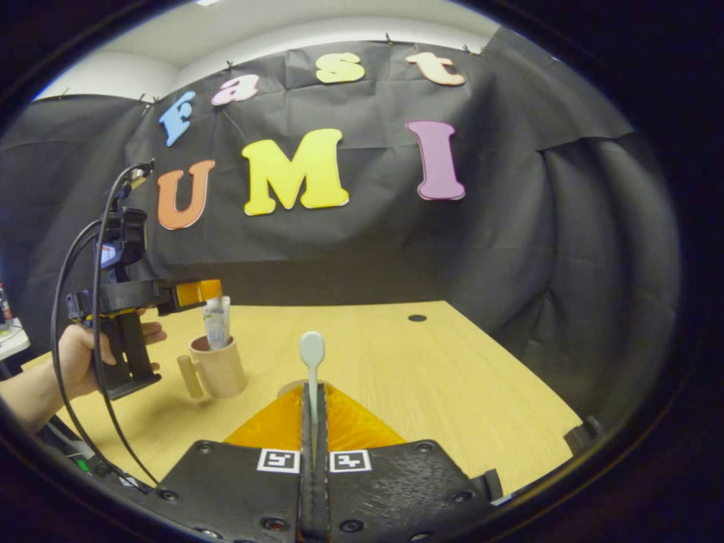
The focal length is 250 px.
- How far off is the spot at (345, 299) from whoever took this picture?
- 0.761 m
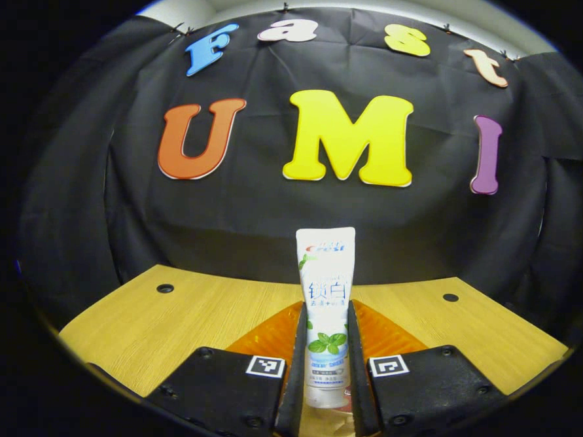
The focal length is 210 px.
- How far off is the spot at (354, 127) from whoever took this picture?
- 0.429 m
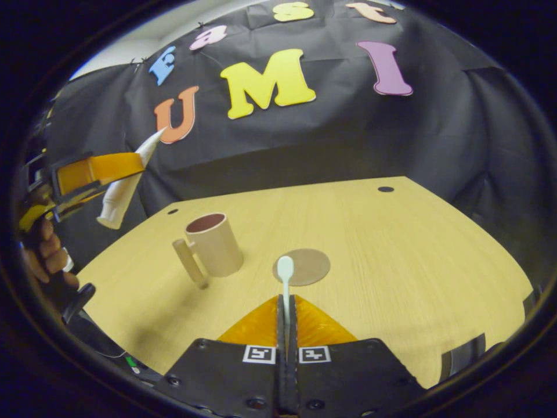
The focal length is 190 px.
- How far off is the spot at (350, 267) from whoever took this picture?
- 0.247 m
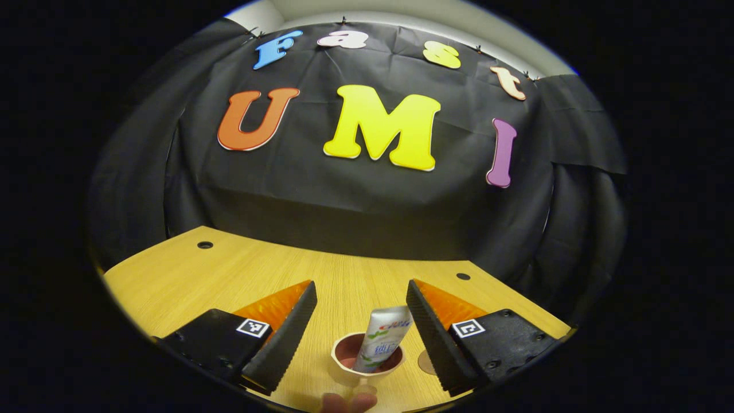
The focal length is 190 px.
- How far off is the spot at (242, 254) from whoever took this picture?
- 0.447 m
